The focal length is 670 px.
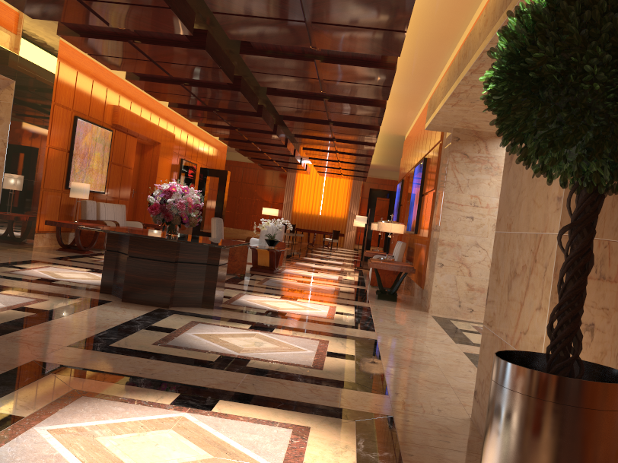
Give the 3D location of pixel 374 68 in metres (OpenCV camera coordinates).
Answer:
(0.89, -2.22, 9.13)

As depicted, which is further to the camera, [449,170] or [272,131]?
[272,131]

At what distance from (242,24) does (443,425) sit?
5392 mm

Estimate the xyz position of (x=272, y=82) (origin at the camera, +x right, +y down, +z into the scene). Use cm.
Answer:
(-60, -243, 1095)

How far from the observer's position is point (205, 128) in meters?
18.3

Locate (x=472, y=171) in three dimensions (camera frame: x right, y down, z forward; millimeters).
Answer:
(2372, -876, 9876)

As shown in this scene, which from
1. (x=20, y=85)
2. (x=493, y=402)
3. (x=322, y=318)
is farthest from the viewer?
(x=20, y=85)

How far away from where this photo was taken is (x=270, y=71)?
1010cm

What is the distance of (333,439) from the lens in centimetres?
352

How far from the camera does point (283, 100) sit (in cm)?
1253

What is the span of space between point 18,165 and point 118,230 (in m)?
4.92

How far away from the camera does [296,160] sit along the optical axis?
25.0 meters

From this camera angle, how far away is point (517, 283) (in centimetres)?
360

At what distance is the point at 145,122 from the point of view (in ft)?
55.7

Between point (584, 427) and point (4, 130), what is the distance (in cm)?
1071

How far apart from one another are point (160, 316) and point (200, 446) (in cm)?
353

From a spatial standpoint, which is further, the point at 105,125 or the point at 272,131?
the point at 272,131

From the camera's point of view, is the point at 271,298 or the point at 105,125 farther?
the point at 105,125

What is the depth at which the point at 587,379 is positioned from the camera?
2135mm

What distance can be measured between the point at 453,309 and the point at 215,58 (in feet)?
16.7

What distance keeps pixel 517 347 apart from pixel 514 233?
2.24 feet

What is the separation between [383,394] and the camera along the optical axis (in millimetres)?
4622

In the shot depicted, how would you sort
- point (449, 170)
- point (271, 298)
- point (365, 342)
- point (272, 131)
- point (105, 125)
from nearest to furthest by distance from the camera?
point (365, 342) → point (271, 298) → point (449, 170) → point (105, 125) → point (272, 131)
